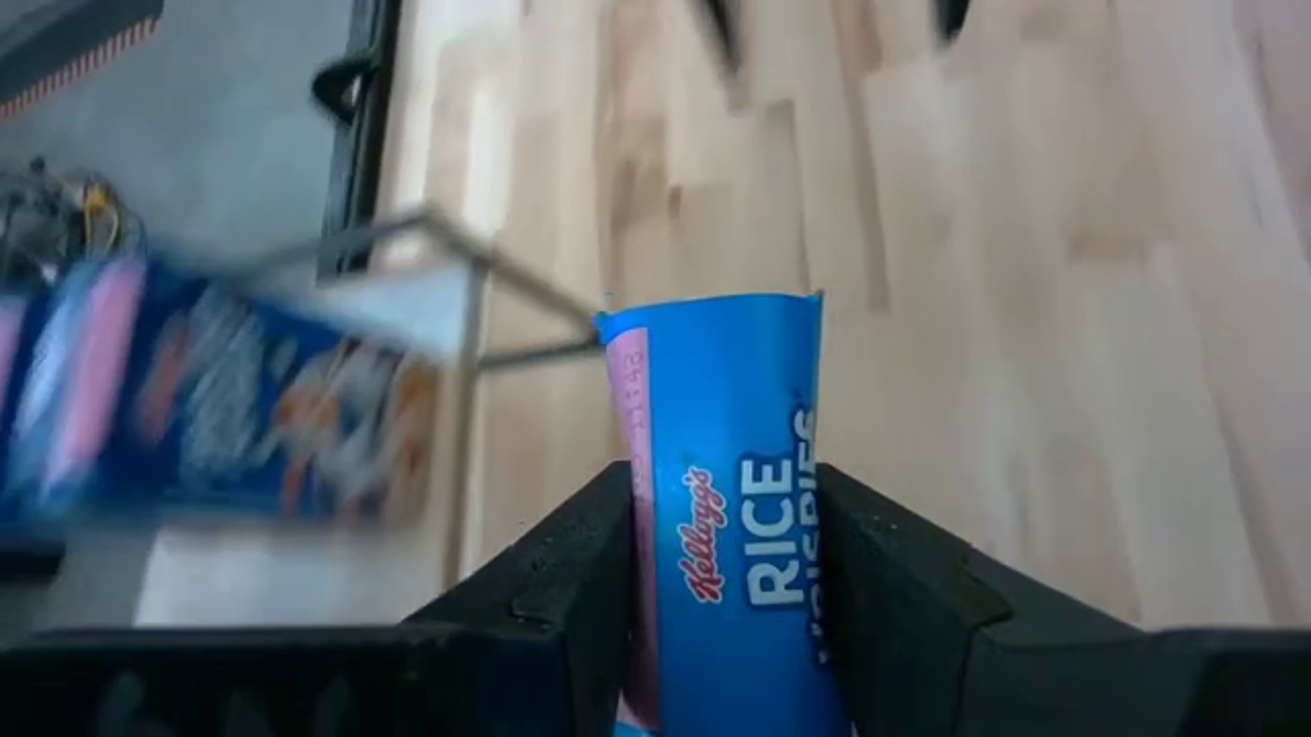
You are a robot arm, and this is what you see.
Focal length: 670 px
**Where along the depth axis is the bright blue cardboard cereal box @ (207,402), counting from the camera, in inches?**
8 inches

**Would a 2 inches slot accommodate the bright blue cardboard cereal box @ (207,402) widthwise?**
no

